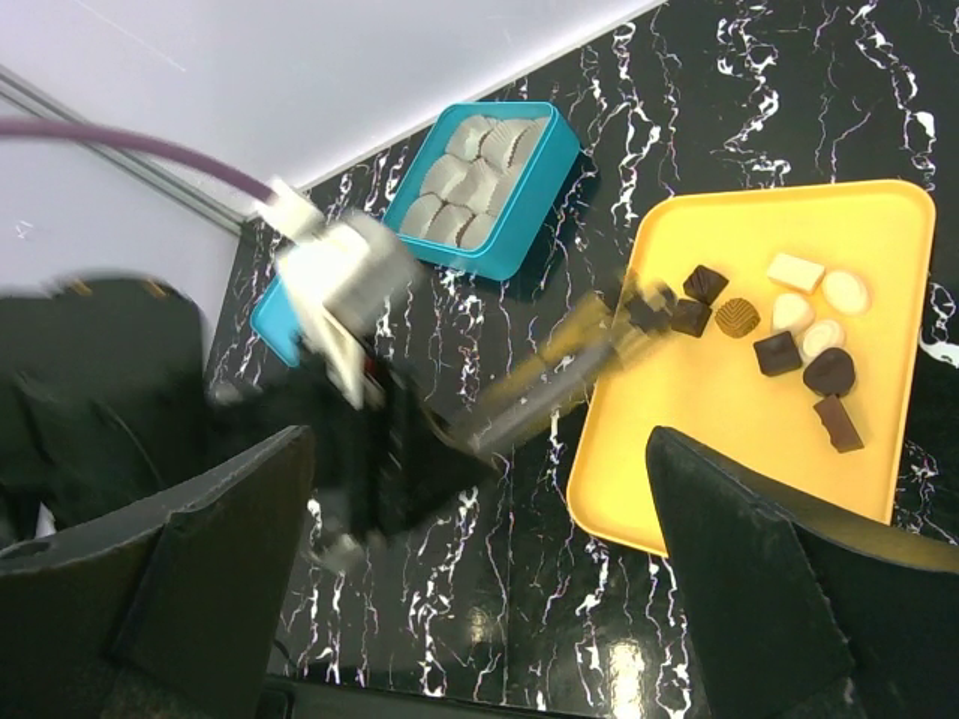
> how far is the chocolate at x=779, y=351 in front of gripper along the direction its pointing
approximately 7.8 inches
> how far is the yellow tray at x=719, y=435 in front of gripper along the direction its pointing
approximately 6.4 inches
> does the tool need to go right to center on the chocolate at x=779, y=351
yes
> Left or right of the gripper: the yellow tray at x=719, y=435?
right
